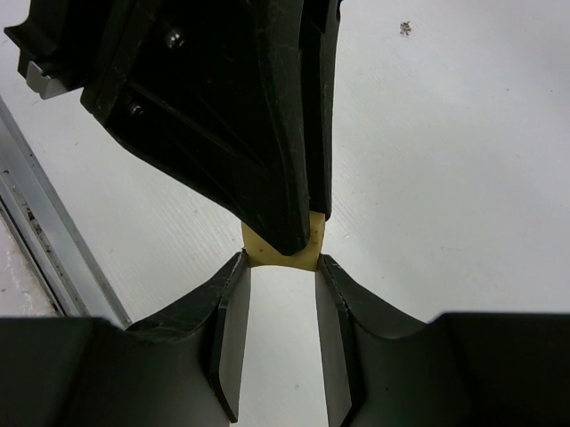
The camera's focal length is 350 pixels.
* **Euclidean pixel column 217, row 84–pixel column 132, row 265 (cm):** 28.8
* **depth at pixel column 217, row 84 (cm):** 9.6
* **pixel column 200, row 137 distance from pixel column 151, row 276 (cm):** 26.2
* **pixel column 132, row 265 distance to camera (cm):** 33.9
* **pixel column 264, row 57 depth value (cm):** 8.5
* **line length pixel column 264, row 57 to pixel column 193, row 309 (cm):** 6.4
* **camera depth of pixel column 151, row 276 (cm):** 33.7
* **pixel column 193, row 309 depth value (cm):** 8.5
